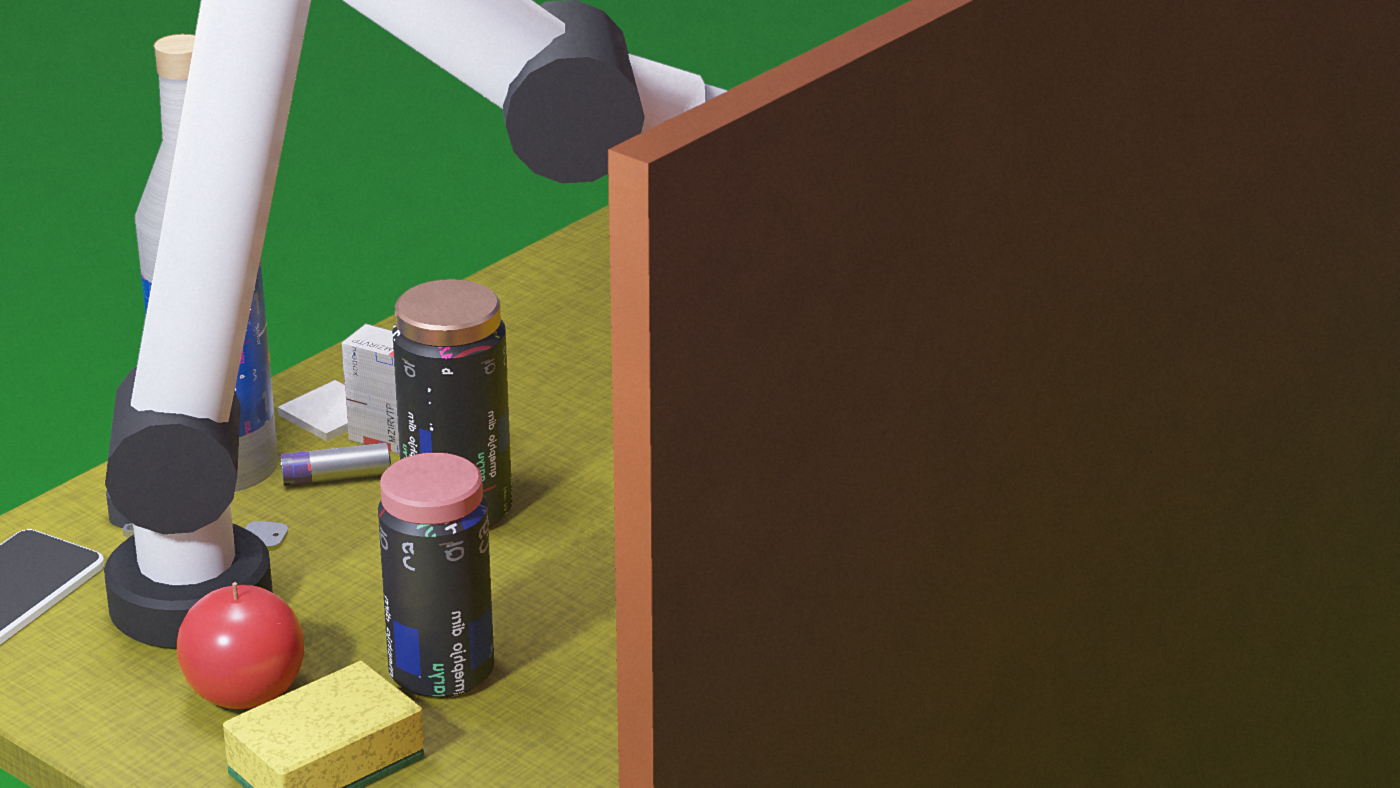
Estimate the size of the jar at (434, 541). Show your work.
Actual size ≈ 14.4 cm
Opposite edges: (430, 453), (441, 697)
Size in pixels = √((441 − 430)² + (697 − 453)²) = 244 px
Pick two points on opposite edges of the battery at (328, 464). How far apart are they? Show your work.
Actual size ≈ 7.1 cm
Opposite edges: (281, 470), (390, 458)
Size in pixels = √((390 − 281)² + (470 − 458)²) = 110 px
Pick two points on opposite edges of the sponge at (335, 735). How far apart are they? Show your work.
Actual size ≈ 10.7 cm
Opposite edges: (236, 780), (412, 701)
Size in pixels = √((412 − 236)² + (780 − 701)²) = 193 px
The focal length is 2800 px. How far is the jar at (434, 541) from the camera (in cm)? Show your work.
Distance from the camera = focal length × actual size ÷ size in pixels = 2800 × 14.4 ÷ 244 = 165.2 cm
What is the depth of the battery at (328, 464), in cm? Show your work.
Distance from the camera = focal length × actual size ÷ size in pixels = 2800 × 7.1 ÷ 110 = 180.7 cm
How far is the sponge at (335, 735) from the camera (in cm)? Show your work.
Distance from the camera = focal length × actual size ÷ size in pixels = 2800 × 10.7 ÷ 193 = 155.2 cm
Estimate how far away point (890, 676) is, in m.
1.351
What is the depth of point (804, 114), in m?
1.138
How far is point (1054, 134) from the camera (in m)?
1.304
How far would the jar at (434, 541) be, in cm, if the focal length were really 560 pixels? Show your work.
Distance from the camera = focal length × actual size ÷ size in pixels = 560 × 14.4 ÷ 244 = 33.0 cm
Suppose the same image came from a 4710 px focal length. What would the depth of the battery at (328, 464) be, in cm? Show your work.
Distance from the camera = focal length × actual size ÷ size in pixels = 4710 × 7.1 ÷ 110 = 304.0 cm
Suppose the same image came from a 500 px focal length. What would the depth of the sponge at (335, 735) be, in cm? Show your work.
Distance from the camera = focal length × actual size ÷ size in pixels = 500 × 10.7 ÷ 193 = 27.7 cm
